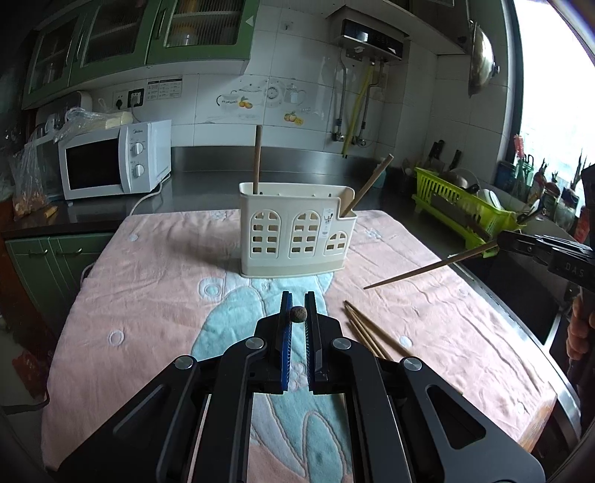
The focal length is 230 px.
[INFO] est. distance the cream utensil holder near (298, 233) to the green dish rack near (461, 208) (mm): 649
[INFO] the white microwave near (115, 163) depth value (mm): 556
[INFO] the pink towel near (148, 297) distance to camera (mm): 288
[INFO] the pink towel near (148, 297) → the white microwave near (115, 163) length (mm): 589
[INFO] measured depth of the cream utensil holder near (298, 233) (mm): 354
